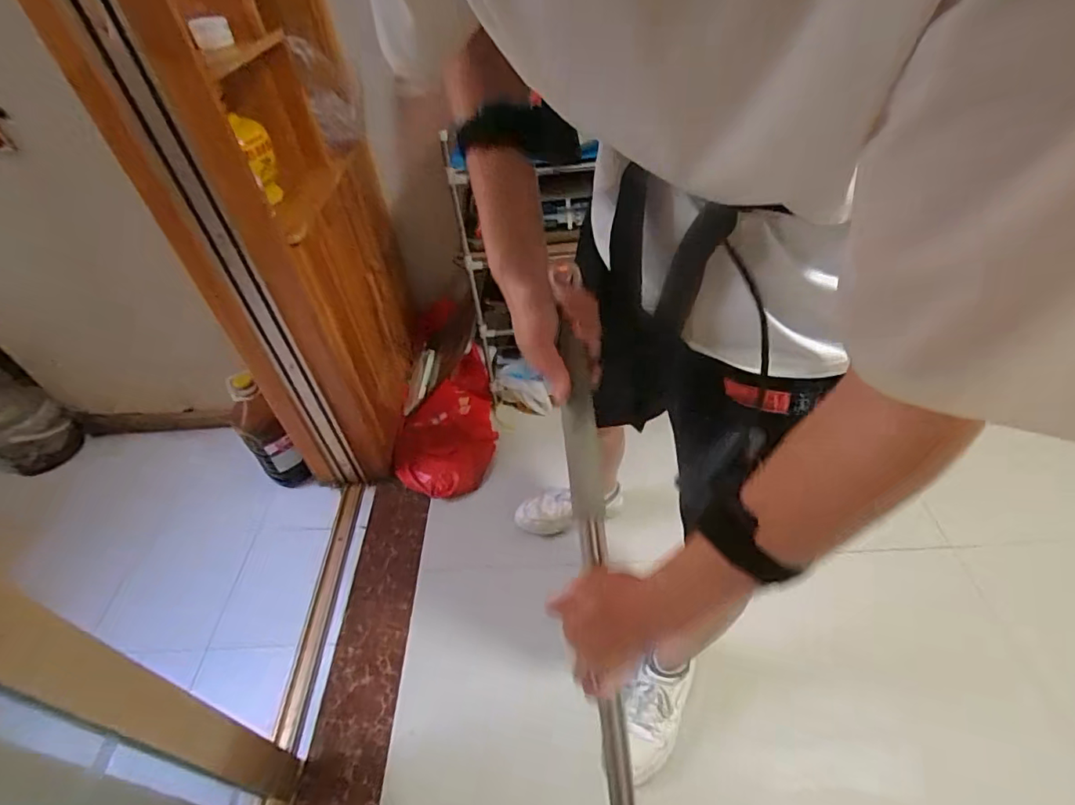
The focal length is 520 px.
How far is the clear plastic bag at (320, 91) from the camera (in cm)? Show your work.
Edges: (301, 36), (343, 148)
Physical size: about 24.9 cm
Size in pixels = sqrt((343 - 301)^2 + (148 - 36)^2) = 120 px
Distance from the camera = focal length * physical size / size in pixels = 520 * 24.9 / 120 = 107.9 cm
